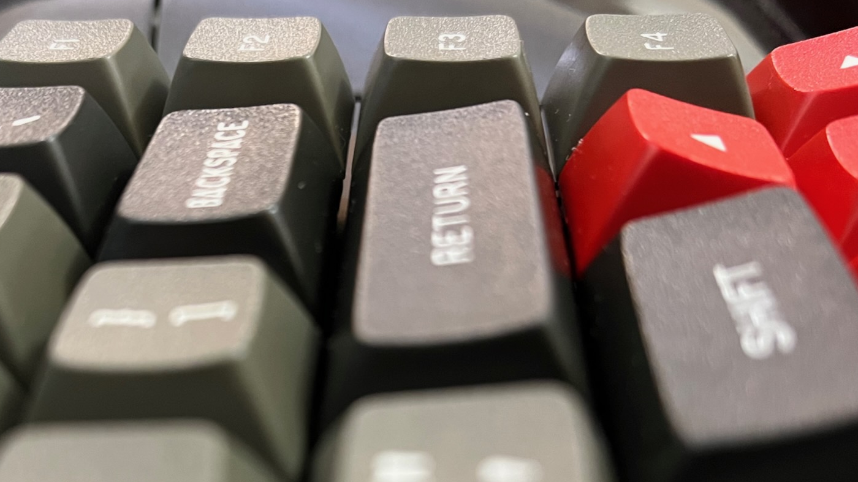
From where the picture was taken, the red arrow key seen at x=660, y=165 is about 7.9 centimeters away.
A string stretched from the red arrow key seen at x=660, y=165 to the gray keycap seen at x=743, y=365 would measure 2.1 centimeters.
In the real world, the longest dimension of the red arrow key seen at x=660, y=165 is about 1.6 centimeters.
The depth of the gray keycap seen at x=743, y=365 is 6.3 centimeters.
